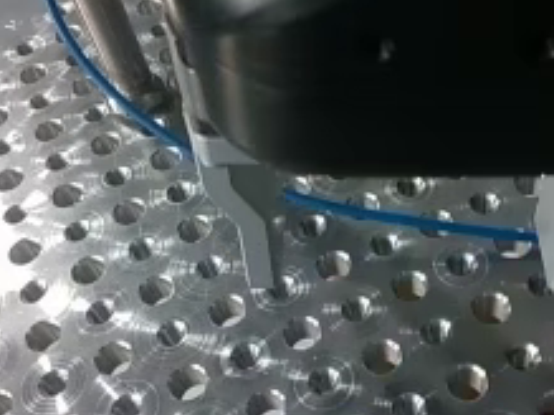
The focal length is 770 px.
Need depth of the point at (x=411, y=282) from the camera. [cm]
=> 18.6 centimetres or so.
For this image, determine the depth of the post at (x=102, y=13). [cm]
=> Maybe 20.9 centimetres.
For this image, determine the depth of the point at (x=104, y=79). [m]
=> The camera is 0.239 metres from the point at (x=104, y=79).
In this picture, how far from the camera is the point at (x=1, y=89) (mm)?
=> Its depth is about 256 millimetres.
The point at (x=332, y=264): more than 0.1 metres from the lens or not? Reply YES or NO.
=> YES
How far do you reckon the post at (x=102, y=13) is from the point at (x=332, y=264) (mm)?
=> My estimate is 89 millimetres.
